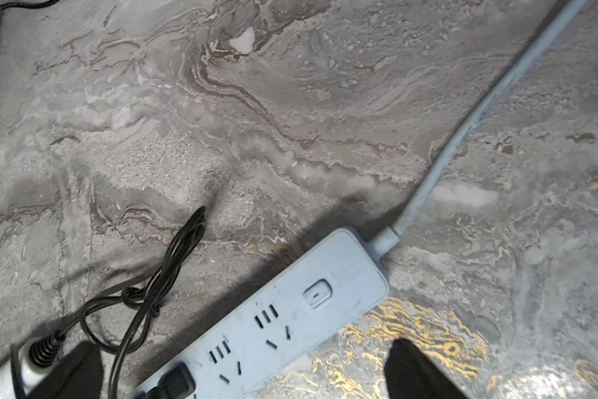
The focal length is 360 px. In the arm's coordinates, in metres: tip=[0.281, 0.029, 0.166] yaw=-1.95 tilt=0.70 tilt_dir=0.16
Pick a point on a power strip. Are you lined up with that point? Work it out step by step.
Power strip: at (338, 289)
Where the gripper would land if lowered straight down: (335, 275)
Gap right in the image ≈ 0.002 m
Gap up in the image ≈ -0.007 m
Image right, in the arm's axes = (cos(yaw), sin(yaw)) = (cos(-1.95), sin(-1.95)) = (-0.370, -0.929)
Image up, in the arm's axes = (-sin(yaw), cos(yaw)) = (0.929, -0.370)
Move = gap right × image right + gap up × image up = 0.002 × (-0.370, -0.929) + (-0.007) × (0.929, -0.370) = (-0.007, 0.001) m
New position = tip + move = (0.281, 0.029) + (-0.007, 0.001) = (0.274, 0.030) m
Length of the move = √((-0.007)² + 0.001²) = 0.007 m
Lined up (within 0.02 m)? 0.007 < 0.02, so yes
